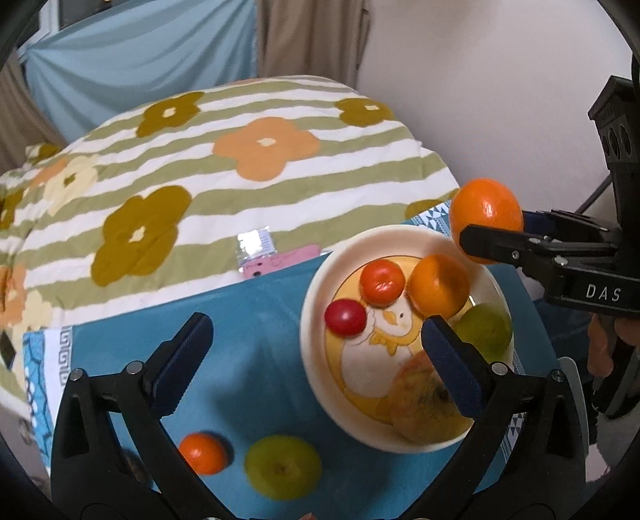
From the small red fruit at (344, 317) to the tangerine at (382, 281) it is 4 cm.
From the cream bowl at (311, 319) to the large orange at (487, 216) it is 14 cm.
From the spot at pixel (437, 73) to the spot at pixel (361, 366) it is 96 cm.
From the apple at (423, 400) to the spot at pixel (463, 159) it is 86 cm.
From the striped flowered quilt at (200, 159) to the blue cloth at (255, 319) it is 53 cm.
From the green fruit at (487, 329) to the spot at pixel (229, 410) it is 21 cm.
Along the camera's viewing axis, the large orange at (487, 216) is 12 cm out.
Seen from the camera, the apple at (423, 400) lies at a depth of 12 cm.
